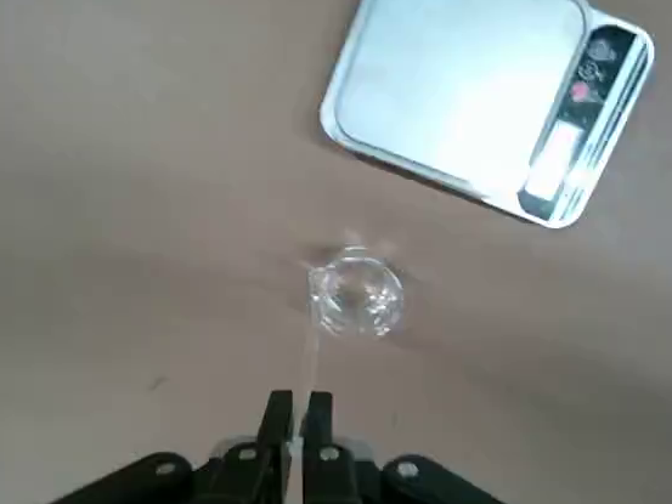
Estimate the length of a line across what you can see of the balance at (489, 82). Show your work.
Actual size ≈ 20.6 cm
Edge pixels: (350, 27), (620, 134)
Size in the image = sqrt((620 - 350)^2 + (134 - 27)^2) = 290 px
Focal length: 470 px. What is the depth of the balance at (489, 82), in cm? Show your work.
Distance from the camera = focal length * actual size / size in the image = 470 * 20.6 / 290 = 33.4 cm
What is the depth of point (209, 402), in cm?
40.2
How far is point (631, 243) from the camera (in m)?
0.366
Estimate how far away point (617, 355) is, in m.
0.382
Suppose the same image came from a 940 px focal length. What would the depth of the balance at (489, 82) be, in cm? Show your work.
Distance from the camera = focal length * actual size / size in the image = 940 * 20.6 / 290 = 66.8 cm
